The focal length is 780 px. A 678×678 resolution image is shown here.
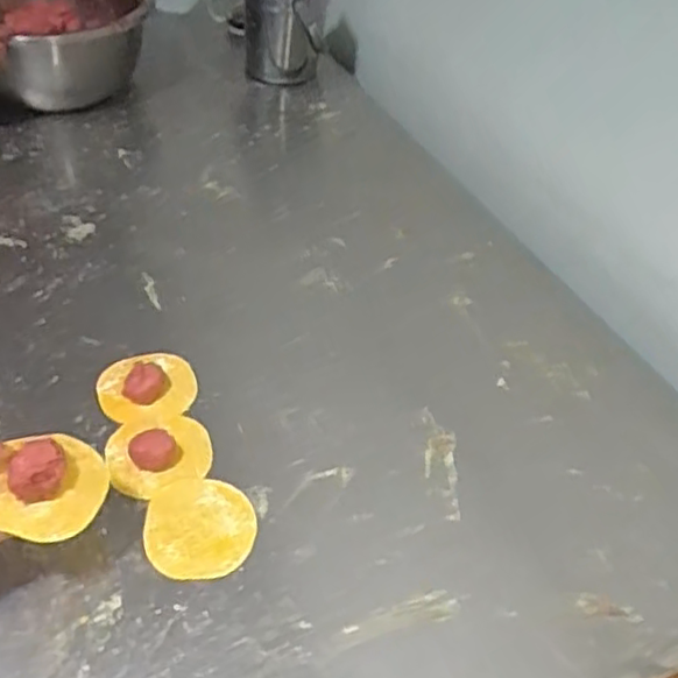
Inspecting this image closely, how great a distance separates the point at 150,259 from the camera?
2.526 feet

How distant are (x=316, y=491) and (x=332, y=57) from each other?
726mm

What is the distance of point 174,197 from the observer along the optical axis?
84.5 cm

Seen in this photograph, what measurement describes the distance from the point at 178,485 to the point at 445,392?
0.244 meters

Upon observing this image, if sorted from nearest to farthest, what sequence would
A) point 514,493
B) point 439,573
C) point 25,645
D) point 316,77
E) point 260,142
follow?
point 25,645 → point 439,573 → point 514,493 → point 260,142 → point 316,77

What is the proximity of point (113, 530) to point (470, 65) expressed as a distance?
0.812 metres

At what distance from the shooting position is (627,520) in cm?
61.2

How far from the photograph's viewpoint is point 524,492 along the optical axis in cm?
62.6

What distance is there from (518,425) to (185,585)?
0.308 m

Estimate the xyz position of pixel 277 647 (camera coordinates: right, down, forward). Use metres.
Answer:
(-0.040, 0.202, 0.520)

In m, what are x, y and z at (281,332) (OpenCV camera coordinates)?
(-0.054, -0.006, 0.724)

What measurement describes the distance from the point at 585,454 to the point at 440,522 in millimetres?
148

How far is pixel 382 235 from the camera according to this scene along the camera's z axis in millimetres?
827

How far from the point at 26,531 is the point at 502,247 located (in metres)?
0.556

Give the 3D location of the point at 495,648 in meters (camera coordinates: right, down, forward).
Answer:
(0.104, 0.205, 0.533)

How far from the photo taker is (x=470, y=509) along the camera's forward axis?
0.607m

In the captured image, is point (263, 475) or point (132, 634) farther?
point (263, 475)

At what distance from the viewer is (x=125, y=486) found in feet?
1.948

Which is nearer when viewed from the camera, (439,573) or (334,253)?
(439,573)

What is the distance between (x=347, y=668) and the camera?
0.516m

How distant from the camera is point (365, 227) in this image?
0.835 meters

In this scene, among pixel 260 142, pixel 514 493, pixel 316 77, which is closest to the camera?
pixel 514 493
